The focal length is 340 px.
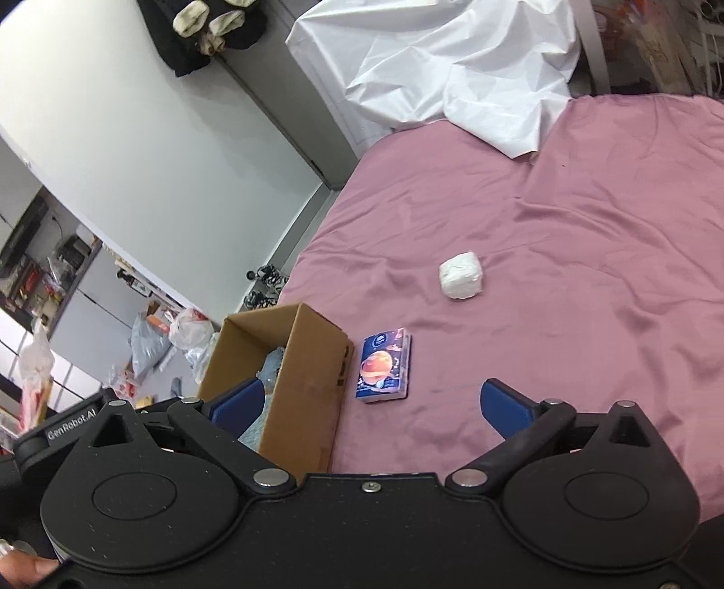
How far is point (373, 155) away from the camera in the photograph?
2.121 ft

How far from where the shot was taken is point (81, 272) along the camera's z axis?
1.693 m

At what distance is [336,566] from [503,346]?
0.892 feet

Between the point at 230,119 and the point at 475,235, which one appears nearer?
the point at 475,235

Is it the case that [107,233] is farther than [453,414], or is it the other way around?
[107,233]

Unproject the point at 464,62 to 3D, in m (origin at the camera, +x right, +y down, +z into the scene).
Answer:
(0.186, -0.472, 0.539)

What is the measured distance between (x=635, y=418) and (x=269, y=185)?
5.354 ft

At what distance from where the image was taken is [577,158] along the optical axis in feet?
1.123

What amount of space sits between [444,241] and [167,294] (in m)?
1.455

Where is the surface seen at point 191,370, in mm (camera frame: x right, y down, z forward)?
(-904, 360, 1501)

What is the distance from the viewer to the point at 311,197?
1677mm

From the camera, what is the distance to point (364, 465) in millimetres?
299

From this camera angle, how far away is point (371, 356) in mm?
343

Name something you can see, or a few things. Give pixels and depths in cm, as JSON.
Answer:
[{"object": "white sheet", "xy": [452, 58], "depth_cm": 57.8}, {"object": "white crumpled wad", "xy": [459, 274], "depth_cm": 32.2}]

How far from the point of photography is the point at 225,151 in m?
1.297

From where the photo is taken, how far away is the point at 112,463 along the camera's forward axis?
48 mm

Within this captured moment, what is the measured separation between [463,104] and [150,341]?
6.773 ft

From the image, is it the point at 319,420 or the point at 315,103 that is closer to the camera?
the point at 319,420
